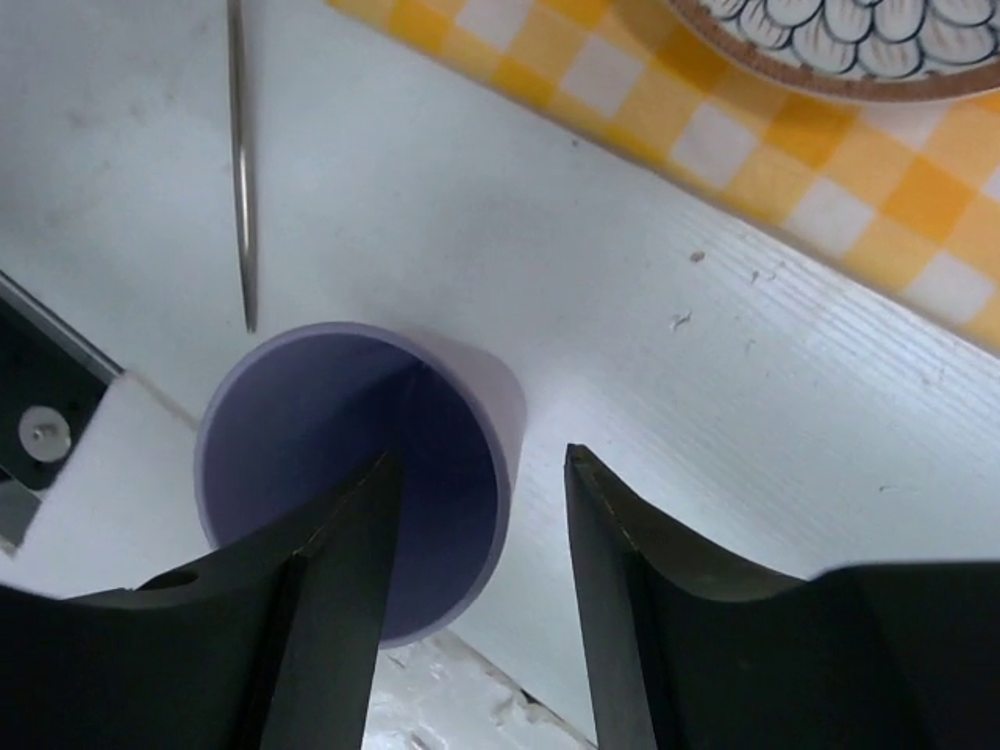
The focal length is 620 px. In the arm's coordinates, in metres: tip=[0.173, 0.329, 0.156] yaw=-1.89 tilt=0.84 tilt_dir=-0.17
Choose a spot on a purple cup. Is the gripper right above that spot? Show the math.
Purple cup: at (314, 471)
Where the gripper would land: (542, 408)
Error right in the image: about -0.070 m
Error up in the image: about -0.014 m
Image right, in the arm's axes = (cos(yaw), sin(yaw)) = (cos(-1.89), sin(-1.89)) = (-0.314, -0.949)
Image up, in the arm's axes = (-sin(yaw), cos(yaw)) = (0.949, -0.314)
Move = error right * image right + error up * image up = -0.070 * (-0.314, -0.949) + (-0.014) * (0.949, -0.314) = (0.009, 0.071) m
New position = tip + move = (0.173, 0.329) + (0.009, 0.071) = (0.182, 0.400) m
Length of the move = sqrt(0.009^2 + 0.071^2) = 0.072 m
Lined up (within 0.02 m)? 0.072 >= 0.02, so no
